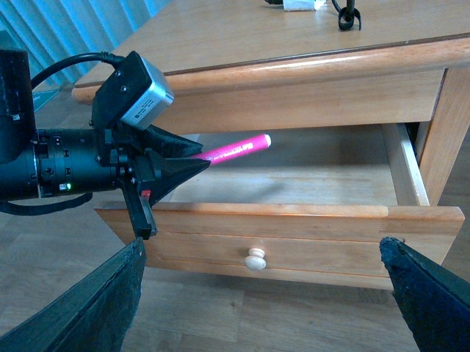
In the pointing direction, the distance still to close between the jaws and the marker @ column 235, row 148 is 8 inches.
Only counting the approach direction, the knob @ column 255, row 259 is forward of the fingertip plane by 6 inches.
